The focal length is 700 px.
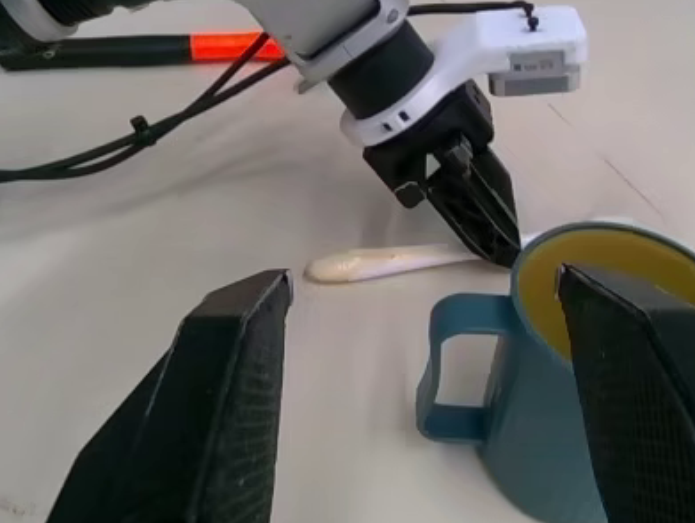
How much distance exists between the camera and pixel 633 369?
2.91 inches

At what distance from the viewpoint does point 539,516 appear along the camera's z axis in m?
0.270

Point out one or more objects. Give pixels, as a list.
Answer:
- mug (535, 427)

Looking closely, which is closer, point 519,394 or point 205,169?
point 519,394

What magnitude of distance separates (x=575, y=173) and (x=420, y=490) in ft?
0.802

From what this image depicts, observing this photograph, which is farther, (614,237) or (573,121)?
(573,121)

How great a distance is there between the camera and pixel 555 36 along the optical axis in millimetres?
293

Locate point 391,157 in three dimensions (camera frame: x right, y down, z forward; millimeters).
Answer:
(21, -49, 324)

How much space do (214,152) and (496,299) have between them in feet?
0.781

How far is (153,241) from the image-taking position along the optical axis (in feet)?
1.202

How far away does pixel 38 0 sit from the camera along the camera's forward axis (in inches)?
10.22

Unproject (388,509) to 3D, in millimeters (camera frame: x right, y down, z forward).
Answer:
(16, 97, 277)

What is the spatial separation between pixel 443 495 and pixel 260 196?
0.192 meters

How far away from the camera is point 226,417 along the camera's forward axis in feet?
0.221

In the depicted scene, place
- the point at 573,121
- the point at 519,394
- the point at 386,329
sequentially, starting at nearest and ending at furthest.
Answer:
the point at 519,394 → the point at 386,329 → the point at 573,121

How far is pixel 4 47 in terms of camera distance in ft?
0.902

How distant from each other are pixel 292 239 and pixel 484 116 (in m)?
0.120

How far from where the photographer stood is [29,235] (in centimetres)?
36.9
